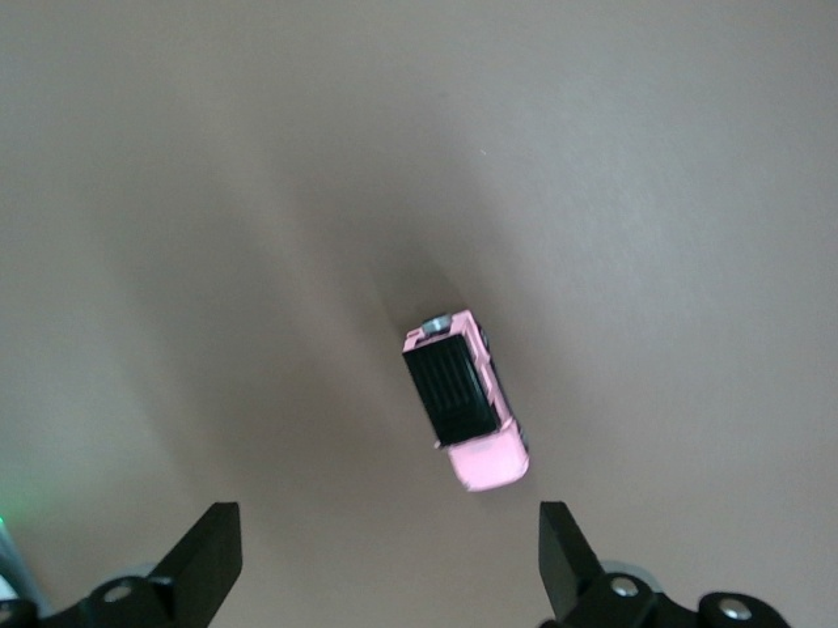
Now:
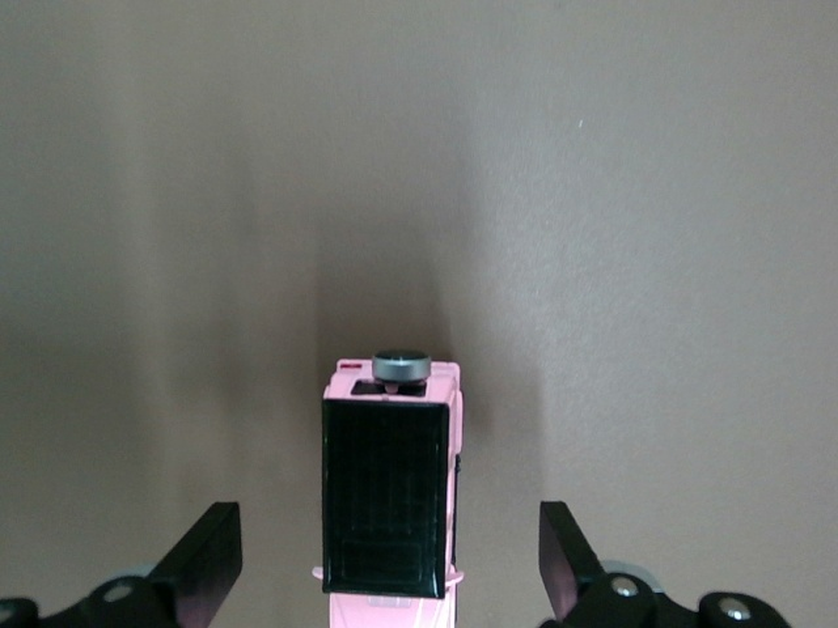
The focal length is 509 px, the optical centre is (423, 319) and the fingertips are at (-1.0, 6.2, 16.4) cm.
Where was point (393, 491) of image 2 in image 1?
[452, 384]
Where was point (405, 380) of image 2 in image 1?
[439, 329]
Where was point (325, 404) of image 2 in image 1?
[407, 352]
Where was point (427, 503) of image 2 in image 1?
[470, 382]
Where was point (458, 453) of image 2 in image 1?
[488, 355]
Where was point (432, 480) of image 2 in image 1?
[469, 371]
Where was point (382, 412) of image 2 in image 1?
[430, 347]
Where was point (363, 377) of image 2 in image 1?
[419, 336]
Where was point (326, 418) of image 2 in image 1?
[410, 358]
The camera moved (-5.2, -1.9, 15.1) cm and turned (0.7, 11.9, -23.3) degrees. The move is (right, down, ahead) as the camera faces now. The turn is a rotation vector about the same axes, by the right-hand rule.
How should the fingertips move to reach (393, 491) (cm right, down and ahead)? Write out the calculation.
Match in image 1: (452, 384)
Lens distortion: small
Without the rotation = (452, 384) rotated by (-0.7, -11.9, 23.3) degrees = (319, 376)
Shift in y = 376 − 491 = -115 px
Pixels from centre = 376 − 319 = 57 px
Depth = (focal length × move down − pixels from centre × move ahead) ÷ shift = (509 × (-1.9) − 57 × 15.1) ÷ (-115) = (-967.1 − 860.7) ÷ (-115) = -1827.8 ÷ (-115) = 15.9 cm
Right of the camera = (x − centre x) × depth ÷ focal length = (393 − 423) × 15.9 ÷ 509 = -0.9 cm
Down from the camera = (y − centre y) × depth ÷ focal length = (491 − 319) × 15.9 ÷ 509 = 5.4 cm
From the fingertips = (right, down, depth) − fingertips = (-0.9, 5.4, 15.9) − (-1.0, 6.2, 16.4) = (0.1, -0.8, -0.5) cm
If I closed now, would that point be between the fingertips? yes
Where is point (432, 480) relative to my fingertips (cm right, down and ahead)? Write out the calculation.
Match in image 1: (469, 371)
Lens distortion: small
Without the rotation = (469, 371) rotated by (-0.7, -11.9, 23.3) degrees = (340, 370)
Shift in y = 370 − 480 = -110 px
Pixels from centre = 370 − 319 = 51 px
Depth = (focal length × move down − pixels from centre × move ahead) ÷ shift = (509 × (-1.9) − 51 × 15.1) ÷ (-110) = (-967.1 − 770.1) ÷ (-110) = -1737.2 ÷ (-110) = 15.8 cm
Right of the camera = (x − centre x) × depth ÷ focal length = (432 − 423) × 15.8 ÷ 509 = 0.3 cm
Down from the camera = (y − centre y) × depth ÷ focal length = (480 − 319) × 15.8 ÷ 509 = 5.0 cm
From the fingertips = (right, down, depth) − fingertips = (0.3, 5.0, 15.8) − (-1.0, 6.2, 16.4) = (1.3, -1.2, -0.6) cm
If I closed now, would that point be between the fingertips? maybe
